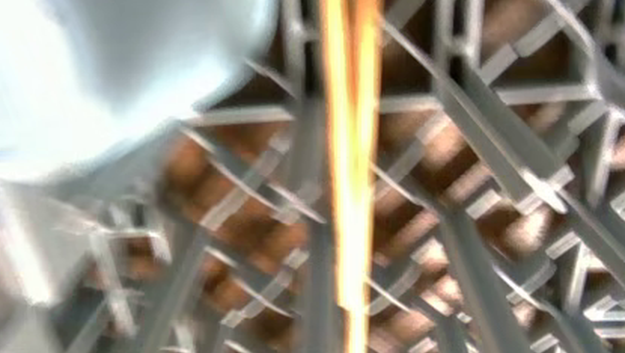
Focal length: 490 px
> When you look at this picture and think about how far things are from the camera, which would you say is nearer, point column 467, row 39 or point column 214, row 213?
Point column 467, row 39.
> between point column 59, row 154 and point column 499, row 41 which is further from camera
Point column 499, row 41.
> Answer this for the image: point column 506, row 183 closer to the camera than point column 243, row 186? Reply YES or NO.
YES.
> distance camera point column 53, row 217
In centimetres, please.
17.6 centimetres.
